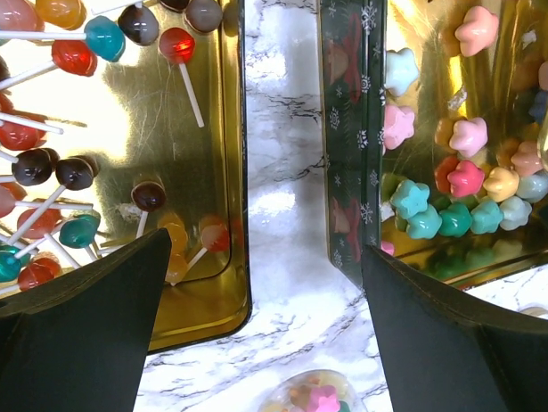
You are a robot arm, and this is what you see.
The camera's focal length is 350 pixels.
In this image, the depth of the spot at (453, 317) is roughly 3 inches.
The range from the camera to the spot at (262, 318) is 9 inches.
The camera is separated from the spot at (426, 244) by 9 inches.
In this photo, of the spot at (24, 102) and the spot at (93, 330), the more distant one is the spot at (24, 102).
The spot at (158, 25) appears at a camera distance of 6 inches.
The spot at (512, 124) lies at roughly 9 inches from the camera.
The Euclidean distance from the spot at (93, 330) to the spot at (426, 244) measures 8 inches.
